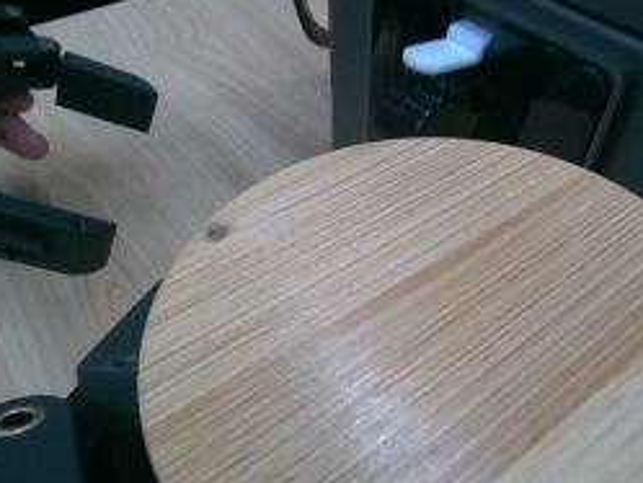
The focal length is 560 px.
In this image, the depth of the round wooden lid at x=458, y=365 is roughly 7 cm.
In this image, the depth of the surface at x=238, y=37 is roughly 38 cm.
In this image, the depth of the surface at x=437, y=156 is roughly 9 cm.
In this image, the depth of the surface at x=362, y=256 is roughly 8 cm.
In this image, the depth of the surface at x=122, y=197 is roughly 30 cm.
